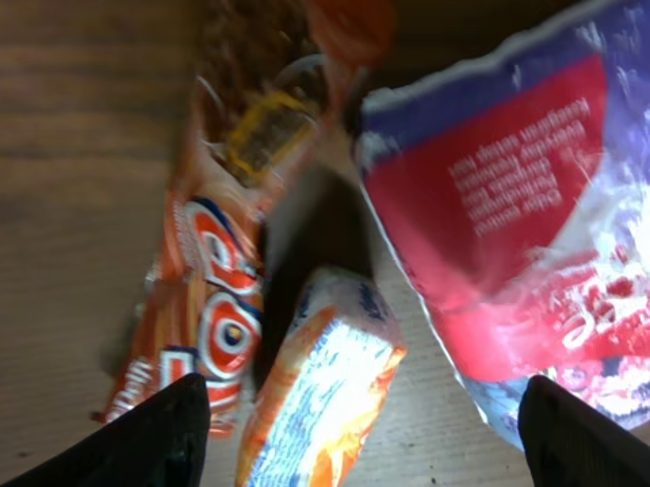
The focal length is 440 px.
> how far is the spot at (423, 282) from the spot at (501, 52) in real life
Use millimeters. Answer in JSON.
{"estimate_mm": 63}
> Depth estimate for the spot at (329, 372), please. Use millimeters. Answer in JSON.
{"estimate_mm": 124}
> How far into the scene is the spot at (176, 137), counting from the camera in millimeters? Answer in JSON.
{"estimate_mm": 154}
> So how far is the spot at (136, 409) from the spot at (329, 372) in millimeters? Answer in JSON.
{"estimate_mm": 57}
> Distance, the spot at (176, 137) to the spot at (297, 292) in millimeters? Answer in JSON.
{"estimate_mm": 70}
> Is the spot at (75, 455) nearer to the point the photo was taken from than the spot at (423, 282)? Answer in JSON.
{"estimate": true}
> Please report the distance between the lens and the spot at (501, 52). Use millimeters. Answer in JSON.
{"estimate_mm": 108}
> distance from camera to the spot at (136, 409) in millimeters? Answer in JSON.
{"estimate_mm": 80}
